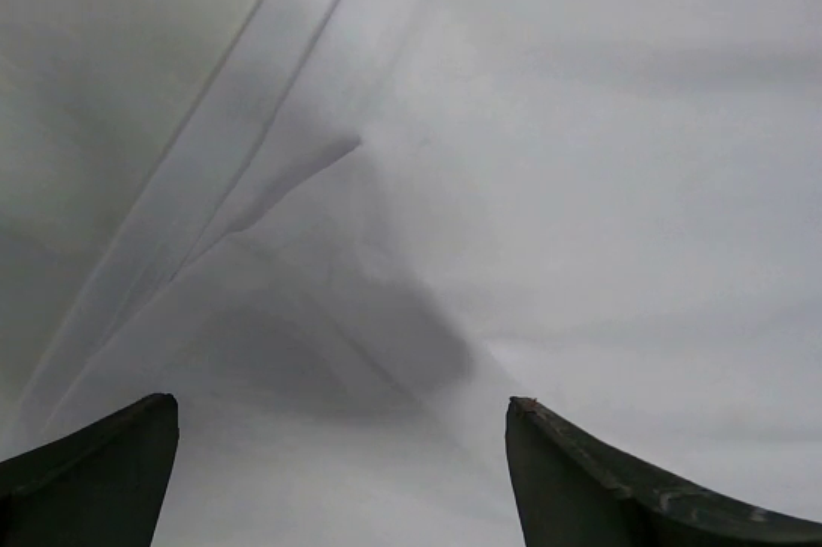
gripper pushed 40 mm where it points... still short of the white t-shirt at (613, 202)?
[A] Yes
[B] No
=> [A]
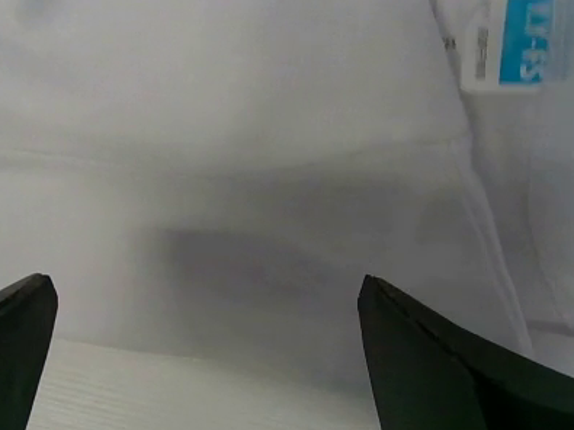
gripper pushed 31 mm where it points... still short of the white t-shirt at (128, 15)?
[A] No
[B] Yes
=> [B]
